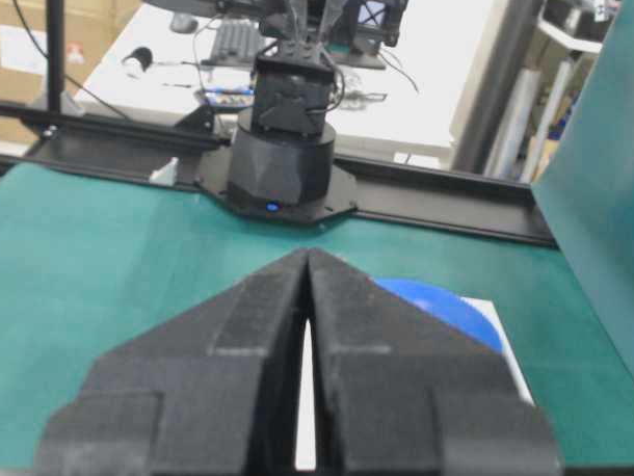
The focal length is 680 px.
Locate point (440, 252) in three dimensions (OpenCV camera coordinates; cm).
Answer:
(13.5, 1.5, 74.0)

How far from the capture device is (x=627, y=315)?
1.988 ft

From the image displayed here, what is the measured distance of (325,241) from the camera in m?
0.730

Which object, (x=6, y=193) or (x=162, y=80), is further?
(x=162, y=80)

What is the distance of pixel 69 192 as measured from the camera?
75.1 centimetres

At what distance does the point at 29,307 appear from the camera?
1.871 ft

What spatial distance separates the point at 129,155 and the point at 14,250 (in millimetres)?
245

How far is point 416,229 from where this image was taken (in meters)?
0.780

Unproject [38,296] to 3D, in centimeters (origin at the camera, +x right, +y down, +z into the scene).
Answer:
(-24.1, 5.1, 58.3)

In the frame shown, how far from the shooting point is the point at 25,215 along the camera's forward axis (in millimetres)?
698

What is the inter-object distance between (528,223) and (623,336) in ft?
0.773

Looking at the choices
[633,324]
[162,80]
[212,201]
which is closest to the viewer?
[633,324]

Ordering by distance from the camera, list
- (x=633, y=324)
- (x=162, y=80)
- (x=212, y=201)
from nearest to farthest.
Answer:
(x=633, y=324)
(x=212, y=201)
(x=162, y=80)

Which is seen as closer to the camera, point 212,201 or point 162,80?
point 212,201

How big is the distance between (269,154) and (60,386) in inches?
12.43

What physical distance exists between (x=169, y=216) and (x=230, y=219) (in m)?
0.065

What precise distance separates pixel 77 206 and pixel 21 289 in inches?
6.28

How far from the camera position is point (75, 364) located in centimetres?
51.5

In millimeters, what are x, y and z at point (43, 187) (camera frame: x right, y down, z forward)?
(-306, -56, 754)

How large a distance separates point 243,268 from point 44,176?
0.292 metres

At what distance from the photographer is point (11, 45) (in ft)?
6.509

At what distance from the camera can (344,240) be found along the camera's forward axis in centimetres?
73.8
